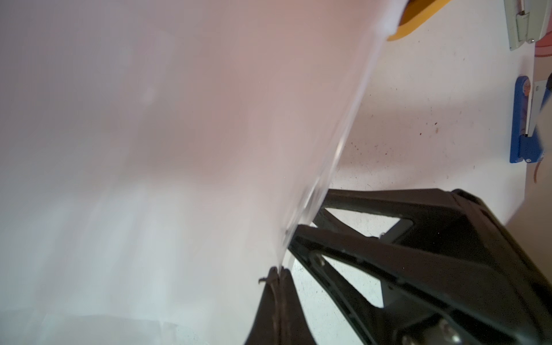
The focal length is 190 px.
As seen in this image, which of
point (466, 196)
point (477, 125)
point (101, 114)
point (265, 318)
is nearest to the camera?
point (265, 318)

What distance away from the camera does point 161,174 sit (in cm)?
14.5

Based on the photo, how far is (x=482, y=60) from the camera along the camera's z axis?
307 mm

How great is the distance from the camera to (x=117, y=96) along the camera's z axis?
131 mm

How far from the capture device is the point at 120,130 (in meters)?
0.13

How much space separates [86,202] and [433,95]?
392 millimetres

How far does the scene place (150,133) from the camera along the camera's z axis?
141 millimetres

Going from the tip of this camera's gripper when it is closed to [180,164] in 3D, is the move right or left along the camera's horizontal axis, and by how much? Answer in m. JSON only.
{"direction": "left", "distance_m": 0.075}

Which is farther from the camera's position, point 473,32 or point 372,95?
point 473,32

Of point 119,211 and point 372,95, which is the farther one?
point 372,95

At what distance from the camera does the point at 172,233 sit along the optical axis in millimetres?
150

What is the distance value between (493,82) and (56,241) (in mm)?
578

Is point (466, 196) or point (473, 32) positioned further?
point (473, 32)

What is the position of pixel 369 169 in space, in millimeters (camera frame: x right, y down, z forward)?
(114, 0, 235)

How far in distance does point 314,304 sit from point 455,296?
0.623ft

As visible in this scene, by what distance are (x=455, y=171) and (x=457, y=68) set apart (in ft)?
0.47

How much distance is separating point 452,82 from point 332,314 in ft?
1.14

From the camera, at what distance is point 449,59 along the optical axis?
27.6 centimetres

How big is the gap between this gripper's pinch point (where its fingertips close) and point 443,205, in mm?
89

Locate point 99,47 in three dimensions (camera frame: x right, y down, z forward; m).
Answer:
(-0.117, -0.075, 0.127)

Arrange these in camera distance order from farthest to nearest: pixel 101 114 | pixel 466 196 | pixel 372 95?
pixel 372 95 → pixel 101 114 → pixel 466 196

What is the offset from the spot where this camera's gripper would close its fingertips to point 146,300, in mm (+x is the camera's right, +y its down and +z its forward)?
(-98, 42, 50)

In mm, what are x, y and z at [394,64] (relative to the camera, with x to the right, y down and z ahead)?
(144, -120, 235)

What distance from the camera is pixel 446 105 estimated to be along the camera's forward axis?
0.28m

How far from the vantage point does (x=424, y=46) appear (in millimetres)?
253

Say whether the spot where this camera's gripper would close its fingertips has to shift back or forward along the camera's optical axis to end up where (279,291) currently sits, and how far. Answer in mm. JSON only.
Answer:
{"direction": "back", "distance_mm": 19}

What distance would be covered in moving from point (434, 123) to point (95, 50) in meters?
0.38
